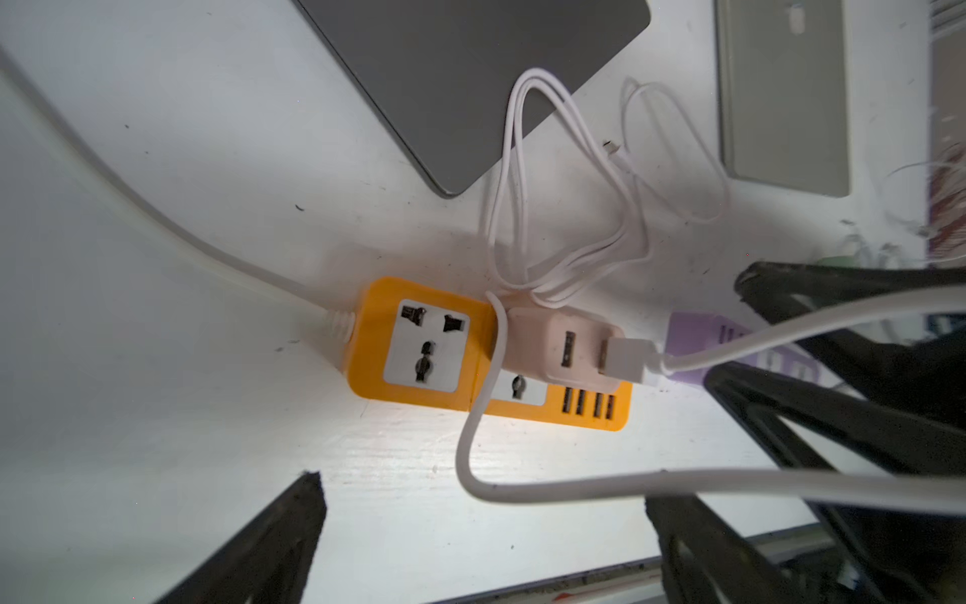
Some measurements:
Which way is the purple power strip, left or right of the gripper jaws? -> right
what depth is the purple power strip at
(in centimeters) -> 23.8
